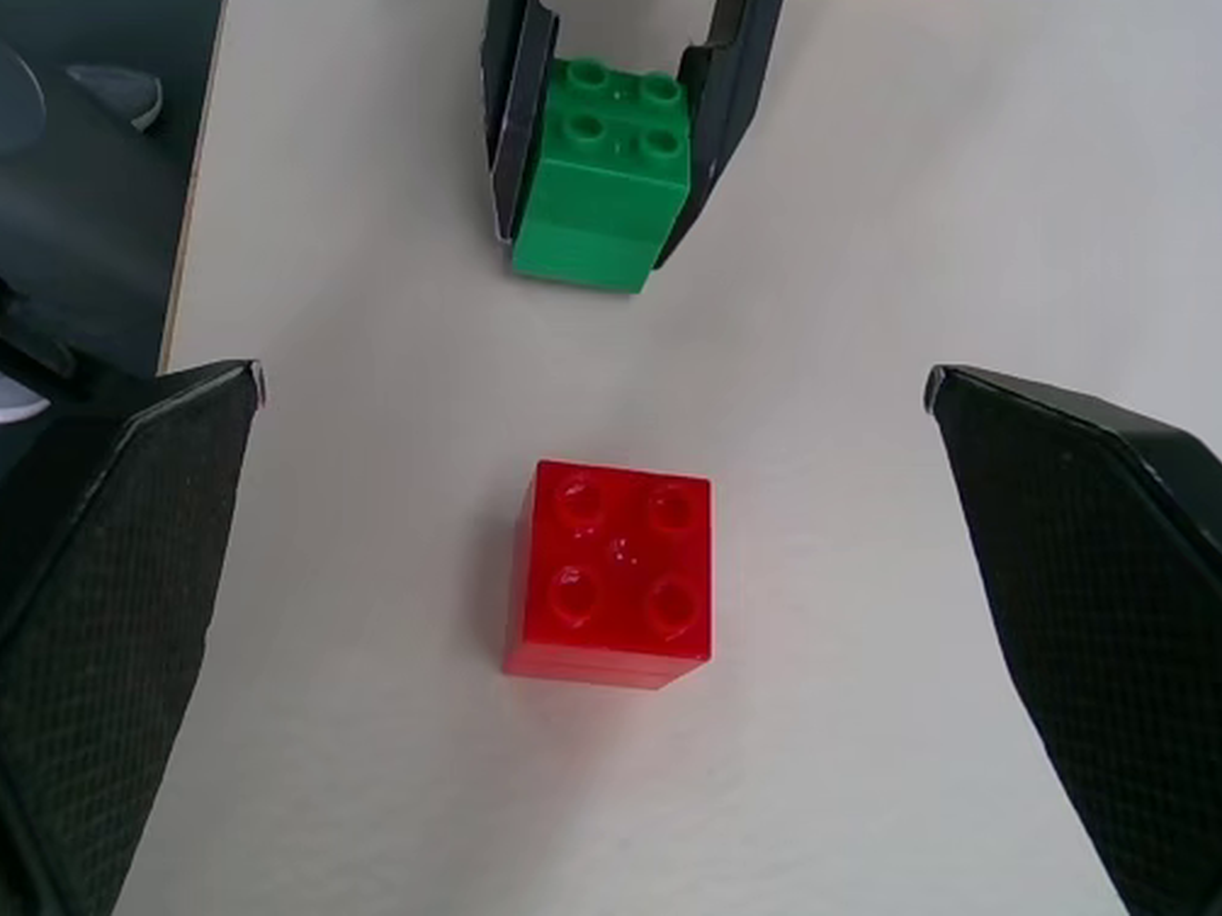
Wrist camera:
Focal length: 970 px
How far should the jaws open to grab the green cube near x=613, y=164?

A gripper closing on the green cube near x=613, y=164 needs an opening of about 3.0 centimetres.

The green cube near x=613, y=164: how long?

The object referred to as the green cube near x=613, y=164 is roughly 4.5 centimetres long.

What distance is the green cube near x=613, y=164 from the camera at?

The depth of the green cube near x=613, y=164 is 18.7 centimetres.

